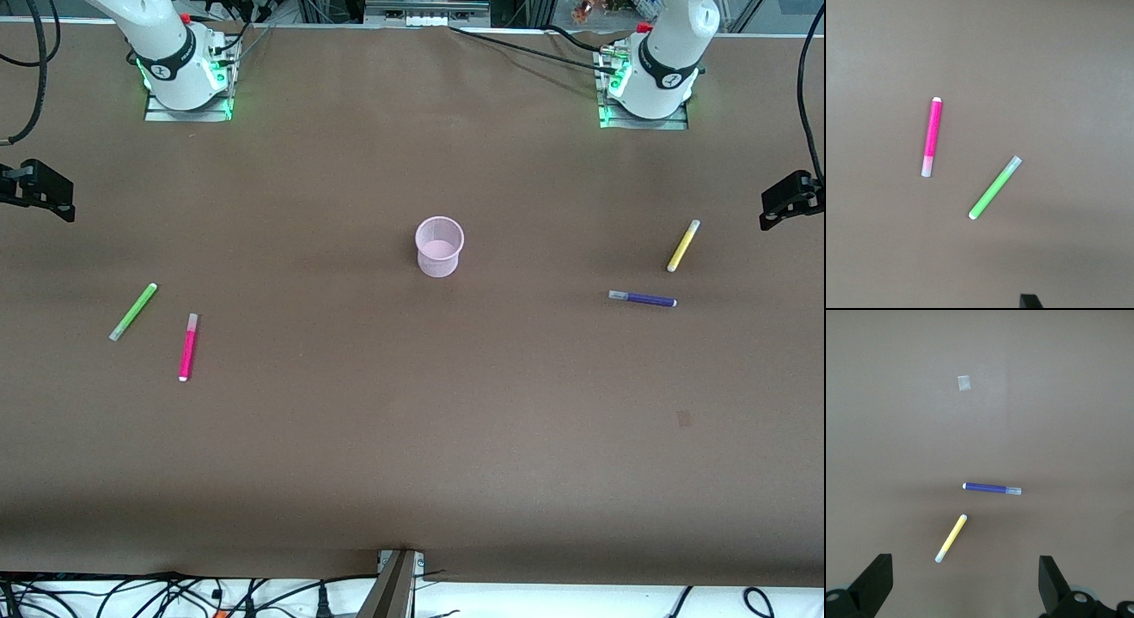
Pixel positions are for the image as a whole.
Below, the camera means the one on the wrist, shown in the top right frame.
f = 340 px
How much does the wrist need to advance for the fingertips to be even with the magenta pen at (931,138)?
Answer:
That'd be 40.7 cm.
